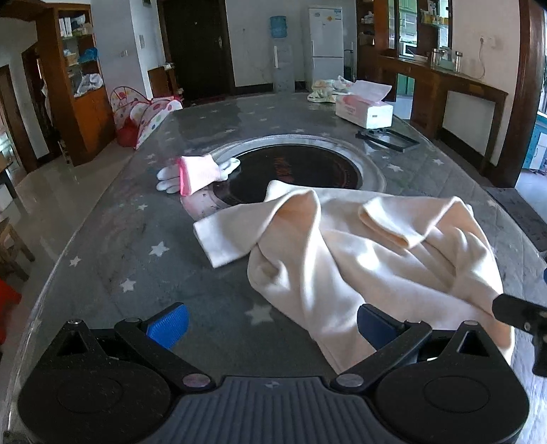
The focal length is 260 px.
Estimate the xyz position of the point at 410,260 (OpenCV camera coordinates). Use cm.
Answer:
(13.5, 3.6, 23.1)

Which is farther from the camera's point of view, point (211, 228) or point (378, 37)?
point (378, 37)

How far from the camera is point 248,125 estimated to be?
0.60 metres

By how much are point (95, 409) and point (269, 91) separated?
14.493 feet

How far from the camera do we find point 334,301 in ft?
0.62

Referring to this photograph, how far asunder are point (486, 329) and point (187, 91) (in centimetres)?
458.7

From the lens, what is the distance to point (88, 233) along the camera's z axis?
33.3 cm

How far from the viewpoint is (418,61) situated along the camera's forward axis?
1580mm

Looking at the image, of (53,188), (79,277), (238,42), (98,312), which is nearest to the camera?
(98,312)

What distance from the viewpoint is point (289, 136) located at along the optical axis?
0.53 m

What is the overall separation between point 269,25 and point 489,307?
173.64 inches

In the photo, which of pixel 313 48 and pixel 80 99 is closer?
pixel 80 99

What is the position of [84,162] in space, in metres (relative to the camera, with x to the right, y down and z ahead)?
(-2.326, -0.789, 2.564)

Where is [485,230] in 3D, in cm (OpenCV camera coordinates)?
(29.0, 0.5, 27.1)

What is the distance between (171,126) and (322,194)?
22.02 inches

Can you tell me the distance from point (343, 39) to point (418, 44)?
152.1cm

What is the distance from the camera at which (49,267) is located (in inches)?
48.92

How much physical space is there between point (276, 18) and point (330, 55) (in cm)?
103.9

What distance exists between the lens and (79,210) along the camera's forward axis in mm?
1724

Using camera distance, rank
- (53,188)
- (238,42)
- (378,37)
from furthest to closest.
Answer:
(238,42) > (378,37) > (53,188)

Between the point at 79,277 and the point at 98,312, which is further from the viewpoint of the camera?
the point at 79,277

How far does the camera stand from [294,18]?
3.13m

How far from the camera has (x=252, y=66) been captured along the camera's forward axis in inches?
143.77
